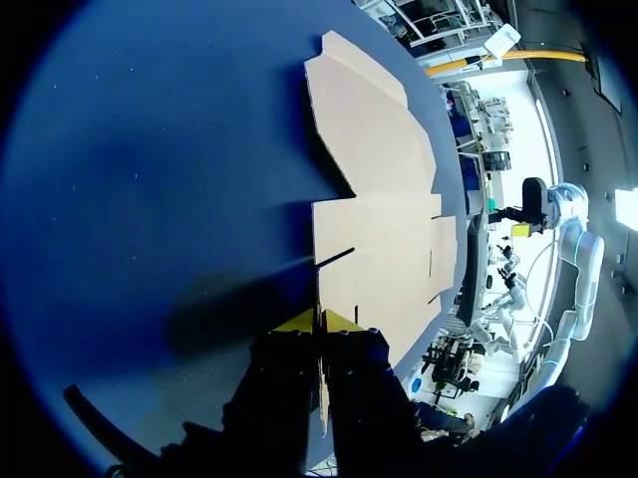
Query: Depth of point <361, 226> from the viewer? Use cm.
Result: 16.0 cm
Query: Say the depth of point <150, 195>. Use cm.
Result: 7.2 cm
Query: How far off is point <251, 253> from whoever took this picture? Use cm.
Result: 10.8 cm
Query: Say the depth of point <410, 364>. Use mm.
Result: 279 mm
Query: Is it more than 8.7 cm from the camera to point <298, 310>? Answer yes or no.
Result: Yes
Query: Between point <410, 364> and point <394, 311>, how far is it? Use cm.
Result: 17.5 cm
